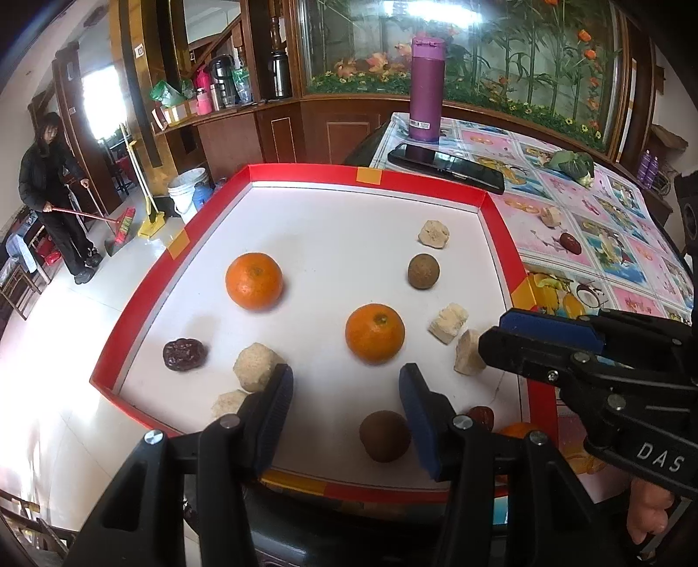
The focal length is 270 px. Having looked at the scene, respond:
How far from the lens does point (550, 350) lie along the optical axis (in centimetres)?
8.1

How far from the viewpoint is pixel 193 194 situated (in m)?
1.35

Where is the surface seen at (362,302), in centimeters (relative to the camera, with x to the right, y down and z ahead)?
(1.1, 0.1, 17.2)

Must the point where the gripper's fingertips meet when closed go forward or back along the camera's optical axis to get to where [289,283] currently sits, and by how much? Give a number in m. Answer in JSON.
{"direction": "forward", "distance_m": 0.050}

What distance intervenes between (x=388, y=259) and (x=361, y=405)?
4.36 inches

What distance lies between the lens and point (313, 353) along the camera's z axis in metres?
0.15

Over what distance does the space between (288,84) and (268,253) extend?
1.47m

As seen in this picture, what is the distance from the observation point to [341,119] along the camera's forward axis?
114.5 cm

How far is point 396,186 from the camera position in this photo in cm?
25.2

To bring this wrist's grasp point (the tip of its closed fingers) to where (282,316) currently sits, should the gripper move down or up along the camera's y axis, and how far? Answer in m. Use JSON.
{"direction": "up", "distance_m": 0.025}

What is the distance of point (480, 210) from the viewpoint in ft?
0.80

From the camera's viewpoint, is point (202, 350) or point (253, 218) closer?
point (202, 350)

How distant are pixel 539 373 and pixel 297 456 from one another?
0.11m

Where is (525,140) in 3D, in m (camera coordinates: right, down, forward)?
(0.432, -0.383, 0.446)

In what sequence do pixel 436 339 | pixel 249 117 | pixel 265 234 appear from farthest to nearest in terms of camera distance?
pixel 249 117 > pixel 265 234 > pixel 436 339

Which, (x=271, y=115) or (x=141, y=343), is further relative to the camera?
(x=271, y=115)

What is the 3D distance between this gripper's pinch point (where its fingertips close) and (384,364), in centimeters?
2.6

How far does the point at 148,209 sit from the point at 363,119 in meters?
1.74

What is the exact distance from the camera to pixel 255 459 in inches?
2.48

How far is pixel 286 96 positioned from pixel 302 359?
1.56 m

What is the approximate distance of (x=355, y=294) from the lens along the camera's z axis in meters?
0.18

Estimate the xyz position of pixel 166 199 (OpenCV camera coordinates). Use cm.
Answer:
(-140.8, -79.8, 166.2)

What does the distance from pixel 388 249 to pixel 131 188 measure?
402.1 cm

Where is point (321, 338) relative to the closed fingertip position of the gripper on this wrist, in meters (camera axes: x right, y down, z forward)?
(-0.014, -0.013, 0.024)

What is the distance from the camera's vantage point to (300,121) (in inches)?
46.89

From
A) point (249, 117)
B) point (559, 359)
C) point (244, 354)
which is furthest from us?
point (249, 117)

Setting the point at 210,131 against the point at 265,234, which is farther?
the point at 210,131
